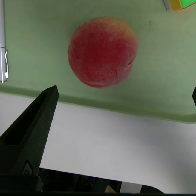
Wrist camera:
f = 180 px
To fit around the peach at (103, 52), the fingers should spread 6 centimetres.
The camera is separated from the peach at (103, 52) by 15 centimetres.
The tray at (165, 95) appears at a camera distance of 24 centimetres.
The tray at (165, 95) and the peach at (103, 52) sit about 12 centimetres from each other.
